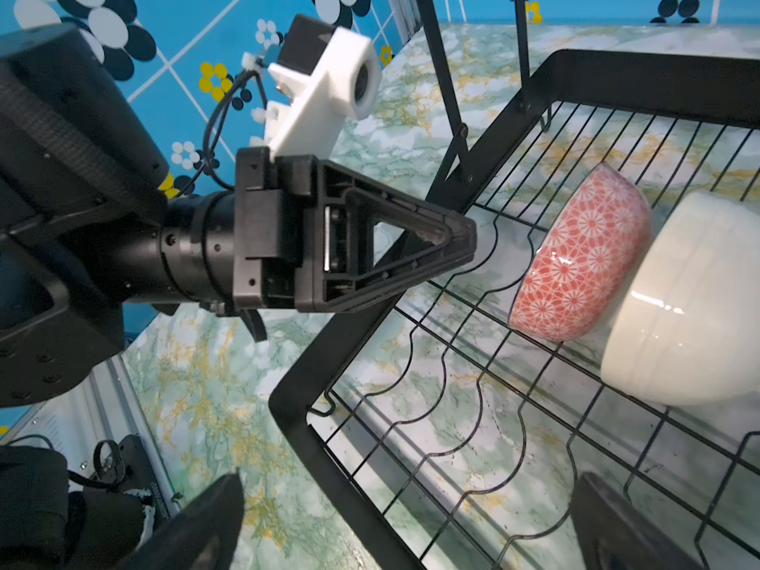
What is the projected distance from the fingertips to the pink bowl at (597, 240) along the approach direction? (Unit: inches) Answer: Approx. 4.5 in.
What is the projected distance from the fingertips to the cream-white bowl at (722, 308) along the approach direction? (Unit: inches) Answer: Approx. 2.8 in.
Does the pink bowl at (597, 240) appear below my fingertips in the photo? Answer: No.
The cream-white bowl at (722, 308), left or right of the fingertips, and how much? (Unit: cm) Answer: Approximately 14.3 cm right.
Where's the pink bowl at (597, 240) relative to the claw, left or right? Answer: Right, no doubt.
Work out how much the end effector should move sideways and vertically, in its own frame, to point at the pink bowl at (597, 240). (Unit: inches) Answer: You'd move 4.1 in right and 1.3 in up.
